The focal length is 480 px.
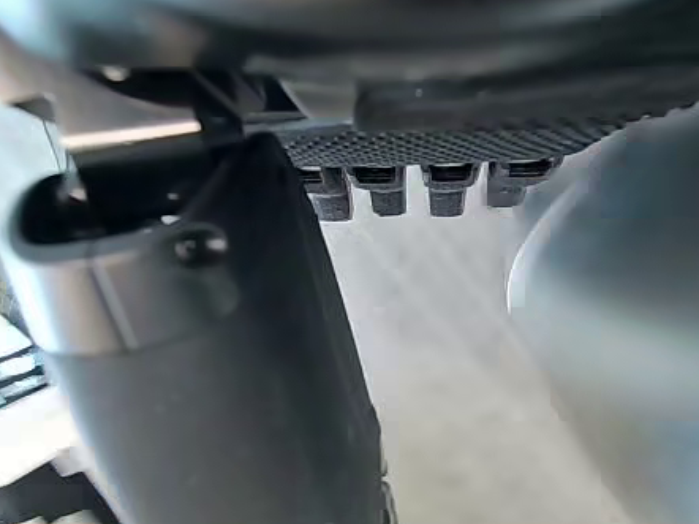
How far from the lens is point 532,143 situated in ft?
0.280

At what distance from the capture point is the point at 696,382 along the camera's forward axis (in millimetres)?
109

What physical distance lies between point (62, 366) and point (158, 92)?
0.095 feet

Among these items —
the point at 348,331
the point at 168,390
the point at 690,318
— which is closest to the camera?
the point at 168,390

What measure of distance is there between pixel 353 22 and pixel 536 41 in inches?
0.70

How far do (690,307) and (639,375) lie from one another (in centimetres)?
2.2

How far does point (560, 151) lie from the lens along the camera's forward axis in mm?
86

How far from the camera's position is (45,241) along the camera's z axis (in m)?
0.050

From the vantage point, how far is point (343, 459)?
61mm

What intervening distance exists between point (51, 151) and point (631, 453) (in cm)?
127.3

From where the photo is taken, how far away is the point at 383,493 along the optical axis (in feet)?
0.244

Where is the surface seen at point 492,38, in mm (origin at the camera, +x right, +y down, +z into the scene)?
(14, -21, 46)

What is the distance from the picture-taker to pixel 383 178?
11.6cm

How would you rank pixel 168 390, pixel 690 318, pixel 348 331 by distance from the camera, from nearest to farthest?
pixel 168 390 → pixel 348 331 → pixel 690 318

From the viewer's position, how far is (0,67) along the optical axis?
0.053 m

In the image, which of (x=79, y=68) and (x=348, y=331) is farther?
(x=348, y=331)

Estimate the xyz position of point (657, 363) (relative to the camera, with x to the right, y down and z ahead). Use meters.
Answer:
(0.082, 0.027, 0.117)

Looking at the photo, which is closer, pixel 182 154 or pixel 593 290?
pixel 182 154

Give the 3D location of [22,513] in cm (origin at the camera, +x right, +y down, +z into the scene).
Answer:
(-57.2, 44.5, 88.0)

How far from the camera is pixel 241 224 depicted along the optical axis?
5.1 cm

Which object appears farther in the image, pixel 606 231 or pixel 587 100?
pixel 606 231

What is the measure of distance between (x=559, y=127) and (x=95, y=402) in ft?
0.219
